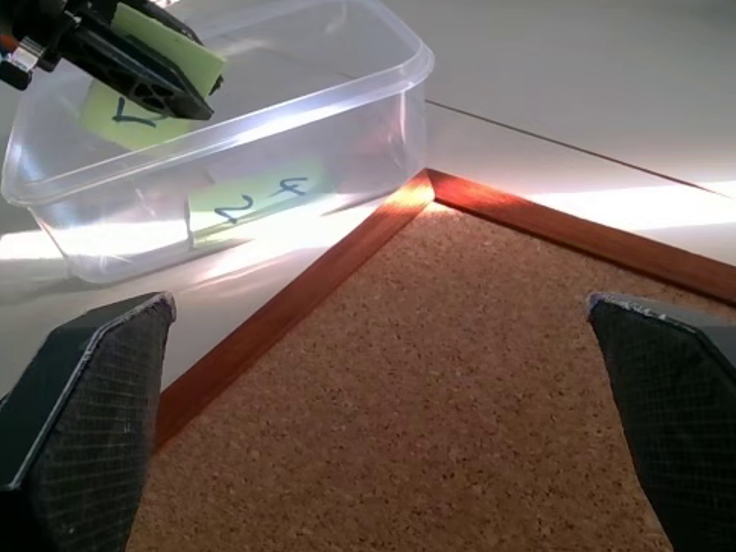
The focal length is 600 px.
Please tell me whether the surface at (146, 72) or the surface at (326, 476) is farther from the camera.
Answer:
The surface at (146, 72) is the more distant one.
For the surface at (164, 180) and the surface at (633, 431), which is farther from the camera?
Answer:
The more distant is the surface at (164, 180).
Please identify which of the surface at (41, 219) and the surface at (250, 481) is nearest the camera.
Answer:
The surface at (250, 481), it seems.
